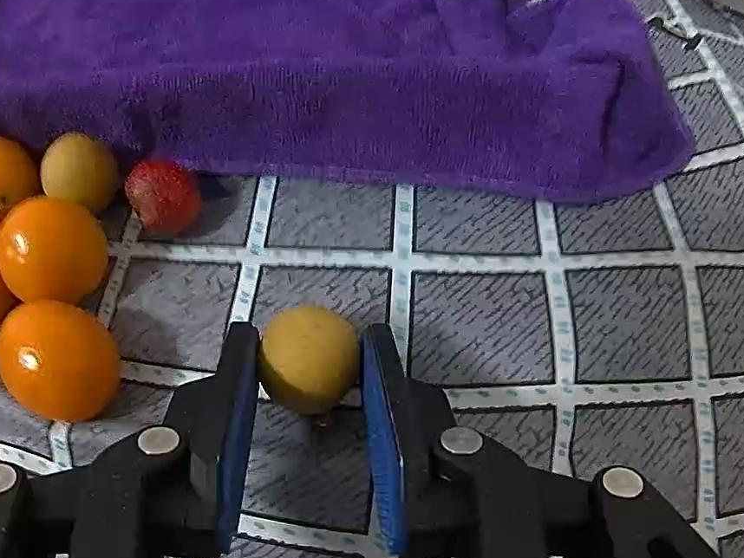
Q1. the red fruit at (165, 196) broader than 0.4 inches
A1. Yes

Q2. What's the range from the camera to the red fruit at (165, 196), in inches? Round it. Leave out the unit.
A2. 6

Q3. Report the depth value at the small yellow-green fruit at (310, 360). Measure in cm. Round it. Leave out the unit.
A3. 10

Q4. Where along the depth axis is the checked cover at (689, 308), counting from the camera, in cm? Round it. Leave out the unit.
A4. 12

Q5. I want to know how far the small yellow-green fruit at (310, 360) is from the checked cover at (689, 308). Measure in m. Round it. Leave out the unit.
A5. 0.11

